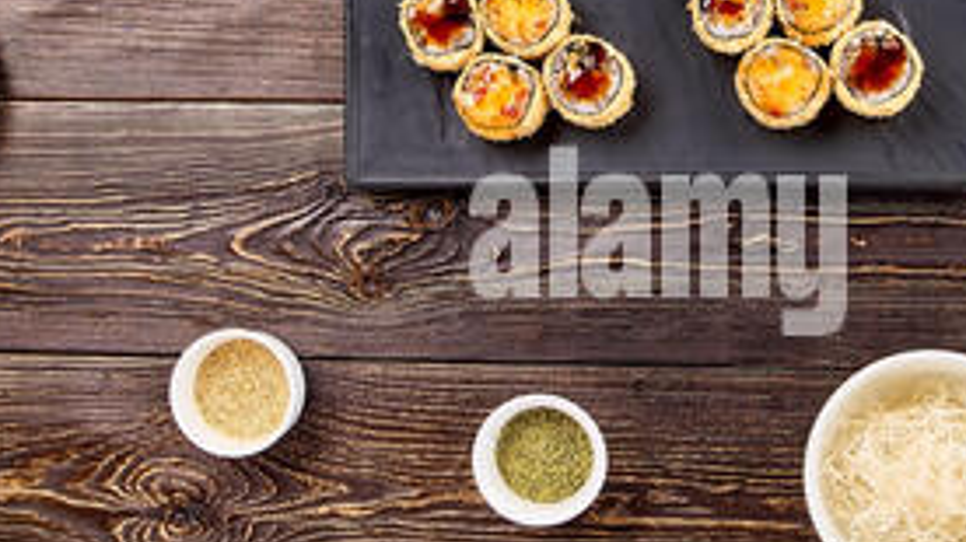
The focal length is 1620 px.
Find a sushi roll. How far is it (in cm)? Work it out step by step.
Location: (876, 71)
Edges: (866, 22), (883, 117)
Apparent size = sqrt((883 - 866)^2 + (117 - 22)^2) = 97 px
Real size ≈ 4.4 cm
Distance = focal length * real size / apparent size = 1620 * 4.4 / 97 = 73.5 cm
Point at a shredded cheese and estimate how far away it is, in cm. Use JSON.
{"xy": [925, 473], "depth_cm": 72.0}
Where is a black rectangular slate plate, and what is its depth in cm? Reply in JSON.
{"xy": [670, 57], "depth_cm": 77.6}
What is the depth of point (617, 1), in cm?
77.9
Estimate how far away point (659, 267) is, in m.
0.79
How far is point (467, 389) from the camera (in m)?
0.80
